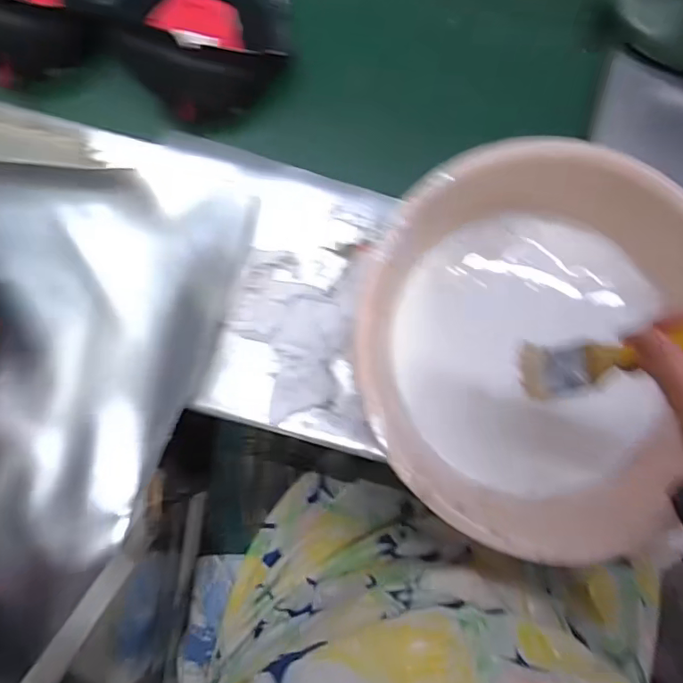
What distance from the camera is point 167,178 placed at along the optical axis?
20.69 inches

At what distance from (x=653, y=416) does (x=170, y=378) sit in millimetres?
410

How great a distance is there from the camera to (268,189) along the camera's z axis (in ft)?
1.719

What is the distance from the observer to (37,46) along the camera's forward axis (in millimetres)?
545

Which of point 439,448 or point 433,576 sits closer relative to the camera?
point 433,576

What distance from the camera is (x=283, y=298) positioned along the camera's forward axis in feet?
1.637

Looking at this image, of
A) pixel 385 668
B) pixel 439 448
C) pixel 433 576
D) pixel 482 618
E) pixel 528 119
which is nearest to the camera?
pixel 385 668

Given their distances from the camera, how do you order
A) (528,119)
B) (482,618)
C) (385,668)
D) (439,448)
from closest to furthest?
(385,668)
(482,618)
(439,448)
(528,119)

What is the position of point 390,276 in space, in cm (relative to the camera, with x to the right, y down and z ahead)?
(4.2, -5.3, 41.3)

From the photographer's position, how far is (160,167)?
528 mm

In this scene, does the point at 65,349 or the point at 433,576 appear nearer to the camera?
the point at 433,576

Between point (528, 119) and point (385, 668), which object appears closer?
point (385, 668)

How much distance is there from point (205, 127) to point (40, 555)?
43.4 centimetres

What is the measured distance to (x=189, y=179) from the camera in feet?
1.719

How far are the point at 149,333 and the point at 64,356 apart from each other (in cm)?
7.8

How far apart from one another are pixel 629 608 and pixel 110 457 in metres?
0.525

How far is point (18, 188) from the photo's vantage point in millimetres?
519

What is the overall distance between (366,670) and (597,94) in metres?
0.568

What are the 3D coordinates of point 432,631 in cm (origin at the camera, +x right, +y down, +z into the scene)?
(5.0, 15.3, 28.6)

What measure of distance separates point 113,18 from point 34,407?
377 millimetres

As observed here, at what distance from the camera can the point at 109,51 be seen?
546 mm

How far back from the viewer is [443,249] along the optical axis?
1.492 feet

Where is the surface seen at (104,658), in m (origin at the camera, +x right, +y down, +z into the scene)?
(-0.195, 0.265, 0.489)
